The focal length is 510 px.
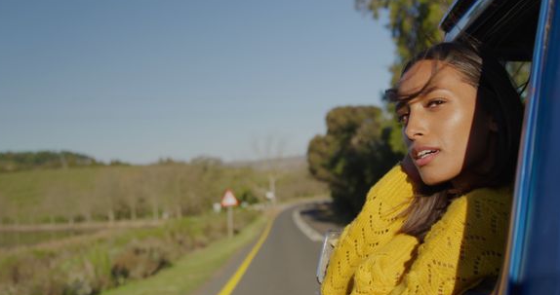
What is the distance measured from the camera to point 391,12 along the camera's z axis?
1529 cm

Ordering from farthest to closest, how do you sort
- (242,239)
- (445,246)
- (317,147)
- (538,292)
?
(317,147)
(242,239)
(445,246)
(538,292)

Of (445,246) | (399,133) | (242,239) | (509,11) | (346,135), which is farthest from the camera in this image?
(346,135)

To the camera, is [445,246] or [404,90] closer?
[445,246]

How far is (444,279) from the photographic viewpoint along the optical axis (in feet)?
3.81

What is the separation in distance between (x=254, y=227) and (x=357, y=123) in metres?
11.0

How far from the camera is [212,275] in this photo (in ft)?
36.6

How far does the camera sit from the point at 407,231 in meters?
1.74

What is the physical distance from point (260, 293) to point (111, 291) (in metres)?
4.39

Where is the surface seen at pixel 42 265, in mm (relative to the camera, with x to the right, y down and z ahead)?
(-11469, 5700, 24254)

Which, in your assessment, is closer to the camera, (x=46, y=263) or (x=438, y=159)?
(x=438, y=159)

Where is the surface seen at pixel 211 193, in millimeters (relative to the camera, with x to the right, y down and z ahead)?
(-9779, 6517, 71899)

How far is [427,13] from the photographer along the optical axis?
39.2 feet

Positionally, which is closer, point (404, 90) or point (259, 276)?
point (404, 90)

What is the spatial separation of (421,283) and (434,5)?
10.9 meters

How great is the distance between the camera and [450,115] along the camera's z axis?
137 cm

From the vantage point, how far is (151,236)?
76.5ft

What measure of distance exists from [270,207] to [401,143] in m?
56.9

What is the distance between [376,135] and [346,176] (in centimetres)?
315

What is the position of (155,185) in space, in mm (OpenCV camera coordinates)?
(-19426, 5944, 78779)

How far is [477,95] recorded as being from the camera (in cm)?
141

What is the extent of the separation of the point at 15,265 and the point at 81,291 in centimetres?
1431

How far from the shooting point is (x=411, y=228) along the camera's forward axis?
1729mm
